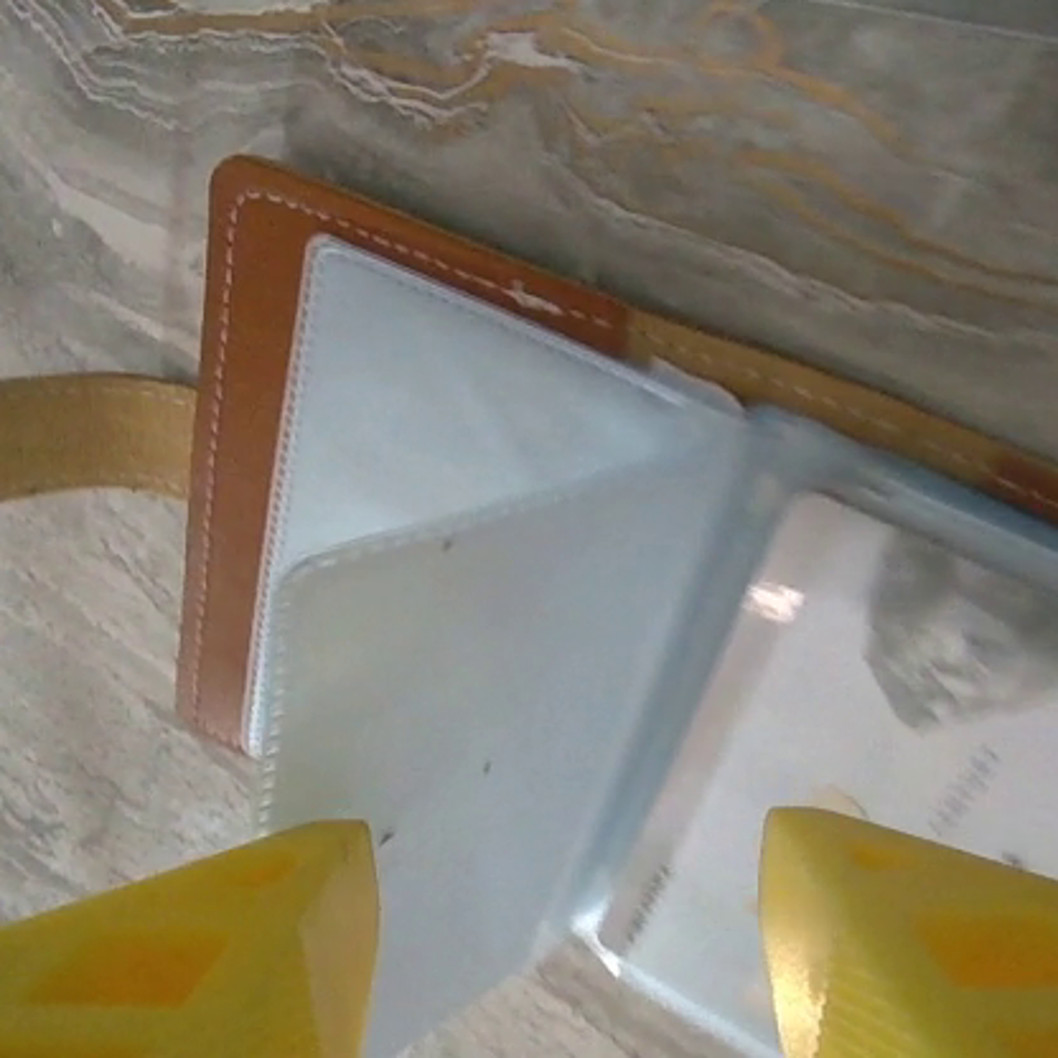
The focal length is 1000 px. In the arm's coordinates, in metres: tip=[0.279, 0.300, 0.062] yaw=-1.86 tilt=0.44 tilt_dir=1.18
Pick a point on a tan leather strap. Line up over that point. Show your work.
Tan leather strap: at (77, 431)
Where the gripper would land: (693, 658)
Gap right in the picture ≈ -0.097 m
Gap up in the picture ≈ 0.019 m
Picture right, in the arm's axes = (cos(yaw), sin(yaw)) = (cos(-1.86), sin(-1.86)) = (-0.285, -0.958)
Picture up, in the arm's axes = (-sin(yaw), cos(yaw)) = (0.958, -0.285)
Move = gap right · picture right + gap up · picture up = -0.097 · (-0.285, -0.958) + 0.019 · (0.958, -0.285) = (0.046, 0.088) m
Target = tip + move = (0.279, 0.300) + (0.046, 0.088) = (0.325, 0.388) m
Distance to move = √(0.046² + 0.088²) = 0.099 m
Already lined up (within 0.02 m)? 0.099 ≥ 0.02, so no
